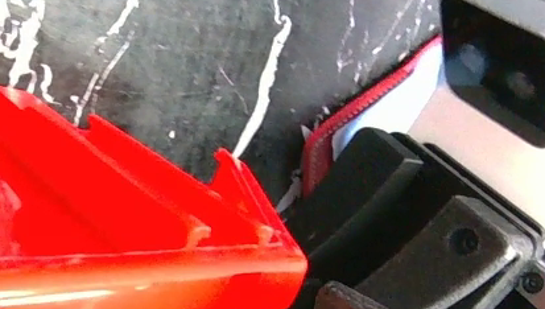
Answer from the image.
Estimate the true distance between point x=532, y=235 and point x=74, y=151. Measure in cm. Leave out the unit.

12.7

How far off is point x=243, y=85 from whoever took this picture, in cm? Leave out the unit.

18.5

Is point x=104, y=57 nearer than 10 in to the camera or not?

yes

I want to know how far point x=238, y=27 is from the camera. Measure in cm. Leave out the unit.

17.2

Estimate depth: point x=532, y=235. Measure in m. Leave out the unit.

0.169

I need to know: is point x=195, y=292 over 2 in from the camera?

yes

